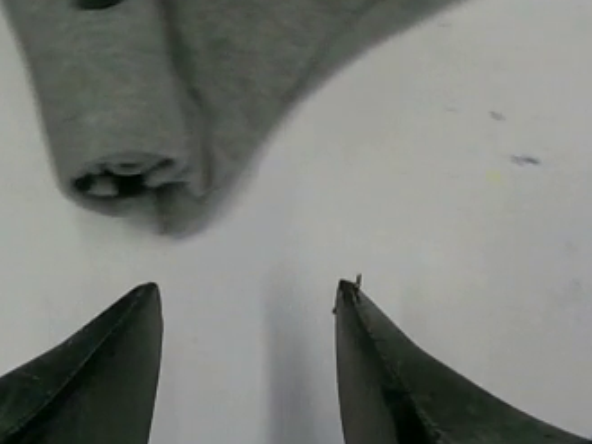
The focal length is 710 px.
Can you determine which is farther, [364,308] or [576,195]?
[576,195]

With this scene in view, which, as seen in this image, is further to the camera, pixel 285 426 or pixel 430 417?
pixel 285 426

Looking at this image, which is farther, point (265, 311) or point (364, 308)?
point (265, 311)

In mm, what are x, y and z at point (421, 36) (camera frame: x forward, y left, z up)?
(208, -37, 54)

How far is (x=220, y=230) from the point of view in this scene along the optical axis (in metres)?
0.223

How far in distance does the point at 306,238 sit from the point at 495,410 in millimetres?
140

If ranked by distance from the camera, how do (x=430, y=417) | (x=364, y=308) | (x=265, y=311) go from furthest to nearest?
1. (x=265, y=311)
2. (x=364, y=308)
3. (x=430, y=417)

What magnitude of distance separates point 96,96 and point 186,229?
0.189 ft

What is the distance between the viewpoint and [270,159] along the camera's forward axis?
218mm

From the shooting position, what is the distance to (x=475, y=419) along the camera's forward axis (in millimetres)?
81

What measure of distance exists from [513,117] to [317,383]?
0.104 m

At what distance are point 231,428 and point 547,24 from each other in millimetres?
161

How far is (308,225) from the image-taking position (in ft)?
0.727

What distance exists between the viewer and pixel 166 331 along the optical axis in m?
0.231

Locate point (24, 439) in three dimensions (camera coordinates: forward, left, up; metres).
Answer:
(0.073, 0.029, -0.023)

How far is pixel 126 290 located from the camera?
22.9cm

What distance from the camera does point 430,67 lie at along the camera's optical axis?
21.0cm

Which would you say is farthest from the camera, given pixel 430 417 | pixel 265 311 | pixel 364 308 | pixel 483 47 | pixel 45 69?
pixel 265 311

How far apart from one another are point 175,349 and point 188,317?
12 millimetres

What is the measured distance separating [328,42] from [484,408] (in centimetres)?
14.4

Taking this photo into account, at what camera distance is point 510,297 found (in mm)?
222

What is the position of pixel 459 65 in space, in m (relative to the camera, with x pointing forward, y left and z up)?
(0.209, -0.048, 0.046)

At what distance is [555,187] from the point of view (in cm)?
21.4
